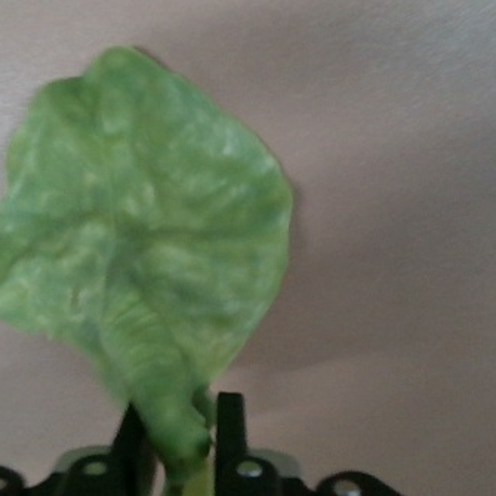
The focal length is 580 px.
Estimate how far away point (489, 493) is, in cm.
21.9
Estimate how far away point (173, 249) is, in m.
0.161
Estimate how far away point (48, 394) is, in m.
0.204
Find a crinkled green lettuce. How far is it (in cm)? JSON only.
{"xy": [136, 249], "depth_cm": 16.1}
